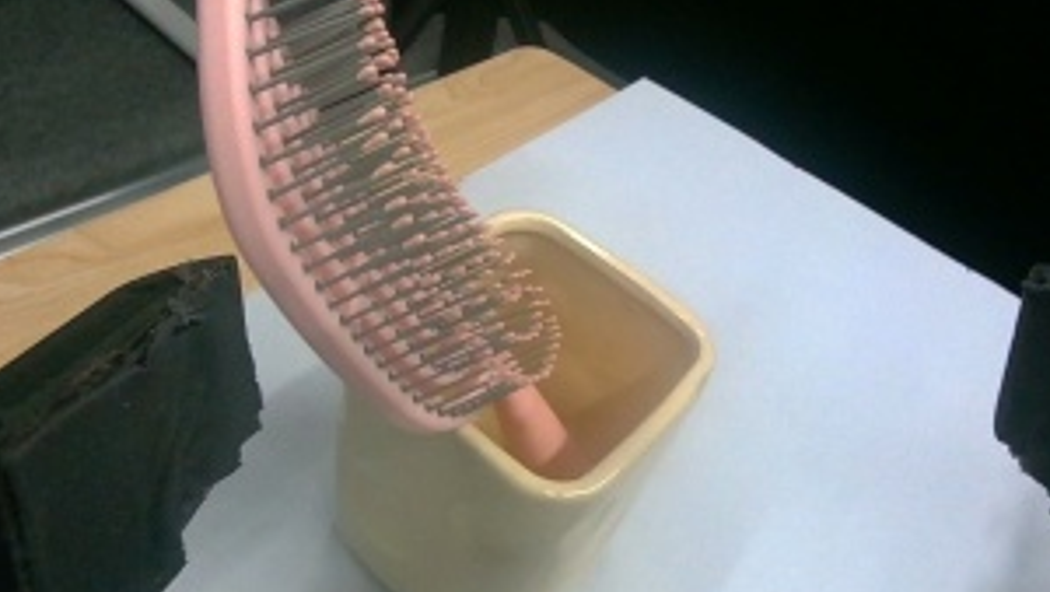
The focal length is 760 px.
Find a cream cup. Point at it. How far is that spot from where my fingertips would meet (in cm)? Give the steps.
Where the fingertips would meet: pixel (622, 303), depth: about 11.2 cm
Cream cup: pixel (512, 485), depth: about 17.1 cm
Forward = object depth - fingertip depth = 17.1 - 11.2 = 5.9 cm
Right of the fingertips: about -1.9 cm
Down from the fingertips: about 4.5 cm
Straight-line distance = sqrt(forward^2 + right^2 + down^2) = sqrt(5.9^2 + (-1.9)^2 + 4.5^2) = 7.7 cm
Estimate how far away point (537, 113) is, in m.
0.520
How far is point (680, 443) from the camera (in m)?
0.325
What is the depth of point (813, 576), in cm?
29.5
